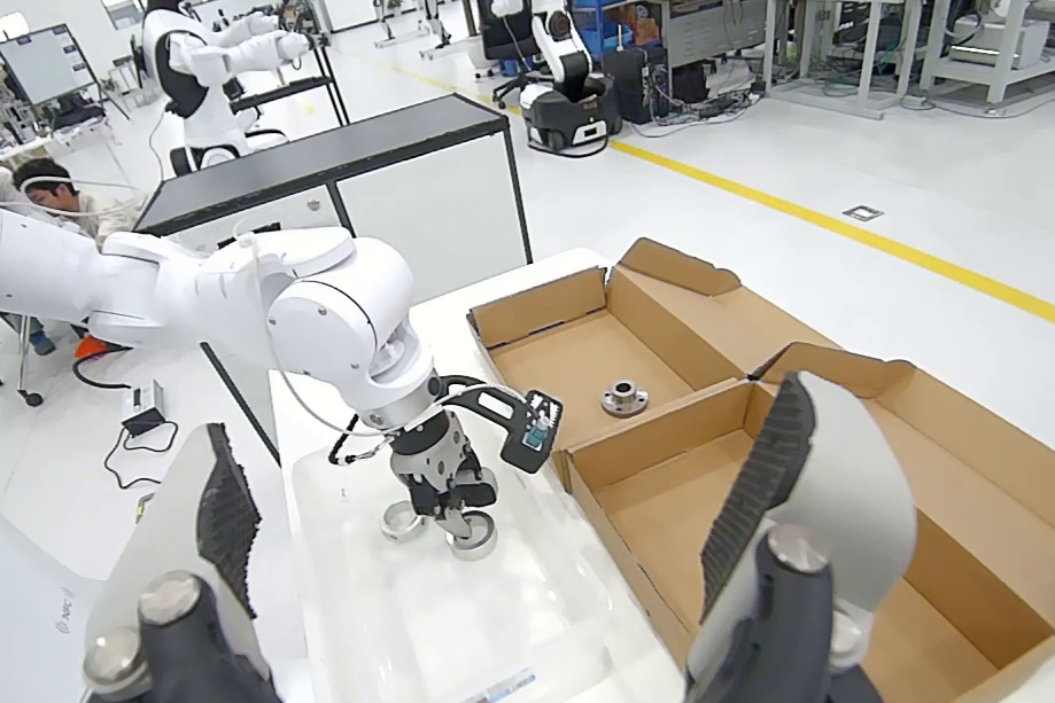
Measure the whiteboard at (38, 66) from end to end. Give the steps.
Actual span ~ 52.1 cm
Edges: (14, 75), (81, 51)
Span in pixels = sqrt((81 - 14)**2 + (75 - 51)**2) = 71 px
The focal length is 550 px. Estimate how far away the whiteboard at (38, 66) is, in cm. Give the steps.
Depth = focal length * actual span / span in pixels = 550 * 52.1 / 71 = 403.6 cm
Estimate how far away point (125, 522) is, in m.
1.663
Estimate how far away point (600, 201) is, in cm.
304.0
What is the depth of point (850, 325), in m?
1.882
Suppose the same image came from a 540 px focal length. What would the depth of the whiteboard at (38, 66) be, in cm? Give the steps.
Depth = focal length * actual span / span in pixels = 540 * 52.1 / 71 = 396.3 cm
